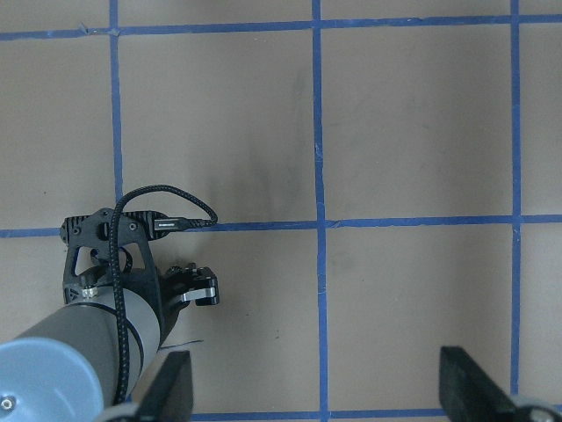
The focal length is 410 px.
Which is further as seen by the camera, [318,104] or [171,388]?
[318,104]

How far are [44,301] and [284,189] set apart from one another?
1.081ft

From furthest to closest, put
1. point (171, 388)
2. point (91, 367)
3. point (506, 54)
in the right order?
1. point (506, 54)
2. point (91, 367)
3. point (171, 388)

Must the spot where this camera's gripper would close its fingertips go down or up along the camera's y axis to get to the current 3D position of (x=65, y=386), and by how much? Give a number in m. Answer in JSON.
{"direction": "down", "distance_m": 0.039}

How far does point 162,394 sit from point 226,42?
44.8 centimetres

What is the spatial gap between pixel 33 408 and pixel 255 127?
1.165ft

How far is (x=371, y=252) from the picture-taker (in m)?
0.498

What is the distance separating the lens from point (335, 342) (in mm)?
504

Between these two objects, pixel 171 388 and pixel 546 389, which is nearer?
pixel 171 388

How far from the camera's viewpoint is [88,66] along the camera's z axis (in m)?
0.488

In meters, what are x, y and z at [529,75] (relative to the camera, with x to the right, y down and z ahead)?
(0.293, -0.160, 0.485)

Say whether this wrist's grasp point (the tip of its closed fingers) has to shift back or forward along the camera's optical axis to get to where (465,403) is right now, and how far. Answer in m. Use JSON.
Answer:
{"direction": "back", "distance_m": 0.035}

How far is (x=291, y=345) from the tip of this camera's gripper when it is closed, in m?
0.361

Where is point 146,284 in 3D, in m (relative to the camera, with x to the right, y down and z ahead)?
(-0.117, 0.064, 0.340)

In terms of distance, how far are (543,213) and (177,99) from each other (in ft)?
1.525

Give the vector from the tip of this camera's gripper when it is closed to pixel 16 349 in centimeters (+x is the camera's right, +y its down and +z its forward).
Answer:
(-15.9, 1.7, 6.1)

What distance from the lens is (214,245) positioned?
19.61 inches

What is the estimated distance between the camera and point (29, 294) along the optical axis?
502 mm

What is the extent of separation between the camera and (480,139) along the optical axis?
1.607ft

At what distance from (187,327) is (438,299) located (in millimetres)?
312

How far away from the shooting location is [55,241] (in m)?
0.499

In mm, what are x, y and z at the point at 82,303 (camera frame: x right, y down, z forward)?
(-148, 69, 294)

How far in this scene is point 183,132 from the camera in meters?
0.491

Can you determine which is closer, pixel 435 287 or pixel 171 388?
pixel 171 388

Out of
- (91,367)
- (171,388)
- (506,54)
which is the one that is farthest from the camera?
(506,54)

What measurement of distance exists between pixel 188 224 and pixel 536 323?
43.9 cm

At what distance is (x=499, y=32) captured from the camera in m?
0.483
